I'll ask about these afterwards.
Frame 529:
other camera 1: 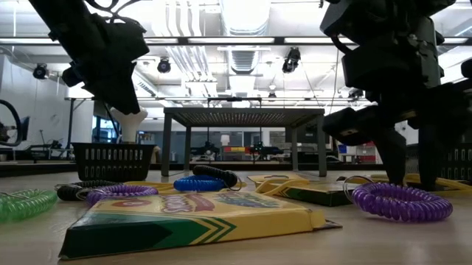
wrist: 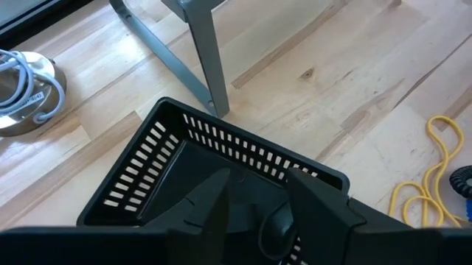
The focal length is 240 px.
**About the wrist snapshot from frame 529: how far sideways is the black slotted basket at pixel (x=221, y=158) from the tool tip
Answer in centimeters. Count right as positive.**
-2.6

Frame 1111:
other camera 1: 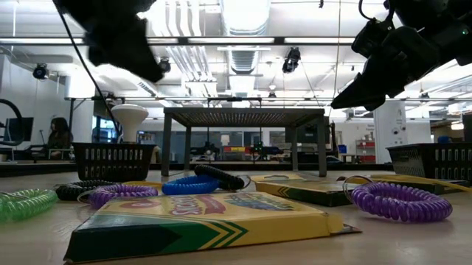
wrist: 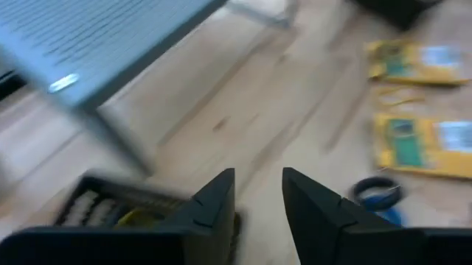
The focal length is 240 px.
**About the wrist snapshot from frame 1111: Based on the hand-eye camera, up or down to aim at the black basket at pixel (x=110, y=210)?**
down

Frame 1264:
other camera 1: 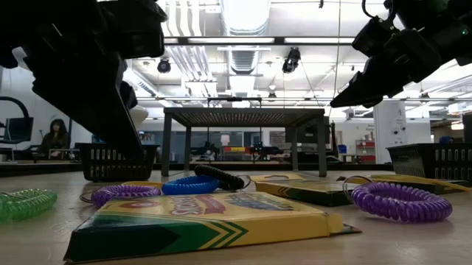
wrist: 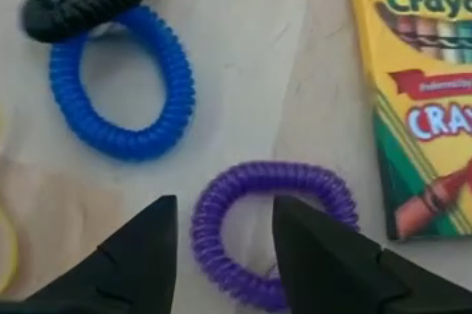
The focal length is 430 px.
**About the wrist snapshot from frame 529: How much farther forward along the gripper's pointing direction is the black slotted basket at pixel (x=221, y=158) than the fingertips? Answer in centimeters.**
10.4

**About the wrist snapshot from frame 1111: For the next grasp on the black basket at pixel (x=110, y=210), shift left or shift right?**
left

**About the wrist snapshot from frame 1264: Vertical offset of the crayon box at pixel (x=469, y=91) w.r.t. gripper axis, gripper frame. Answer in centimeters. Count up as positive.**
1.9

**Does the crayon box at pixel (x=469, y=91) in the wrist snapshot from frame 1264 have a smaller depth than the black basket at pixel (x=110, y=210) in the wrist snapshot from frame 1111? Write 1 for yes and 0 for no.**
1

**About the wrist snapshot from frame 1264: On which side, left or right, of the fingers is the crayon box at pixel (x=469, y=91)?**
right

